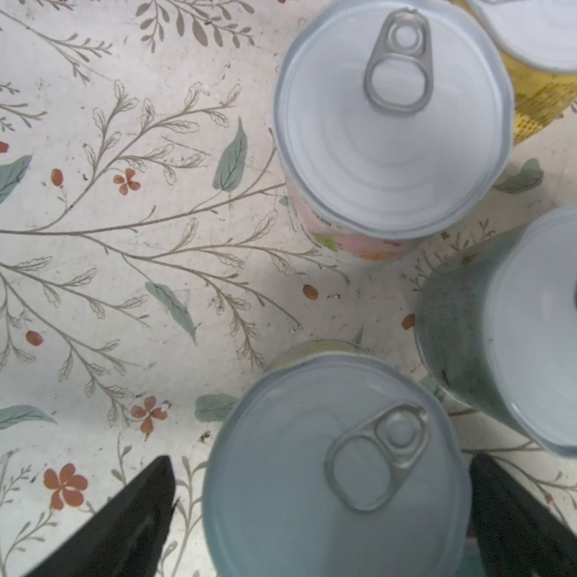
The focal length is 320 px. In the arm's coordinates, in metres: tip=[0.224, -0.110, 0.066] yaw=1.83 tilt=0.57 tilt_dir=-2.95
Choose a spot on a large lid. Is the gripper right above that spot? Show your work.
Large lid: pixel (379, 520)
Where the gripper would land: (318, 476)
Error right in the picture: about 0.016 m
Error up in the picture: about -0.008 m
Picture right, in the arm's axes = (cos(yaw), sin(yaw)) = (cos(1.83), sin(1.83)) = (-0.256, 0.967)
Picture up, in the arm's axes = (-sin(yaw), cos(yaw)) = (-0.967, -0.256)
Move = error right * picture right + error up * picture up = 0.016 * (-0.256, 0.967) + (-0.008) * (-0.967, -0.256) = (0.004, 0.018) m
New position = tip + move = (0.224, -0.110) + (0.004, 0.018) = (0.228, -0.092) m
Length of the move = sqrt(0.004^2 + 0.018^2) = 0.018 m
Lined up (within 0.02 m)? 0.018 < 0.02, so yes
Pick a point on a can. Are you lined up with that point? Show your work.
Can: pixel (571, 329)
Where the gripper would land: (318, 476)
Error right in the picture: about 0.076 m
Error up in the picture: about 0.039 m
Picture right, in the arm's axes = (cos(yaw), sin(yaw)) = (cos(1.83), sin(1.83)) = (-0.256, 0.967)
Picture up, in the arm's axes = (-sin(yaw), cos(yaw)) = (-0.967, -0.256)
Move = error right * picture right + error up * picture up = 0.076 * (-0.256, 0.967) + 0.039 * (-0.967, -0.256) = (-0.057, 0.064) m
New position = tip + move = (0.224, -0.110) + (-0.057, 0.064) = (0.167, -0.046) m
Length of the move = sqrt((-0.057)^2 + 0.064^2) = 0.086 m
Lined up (within 0.02 m)? 0.086 >= 0.02, so no
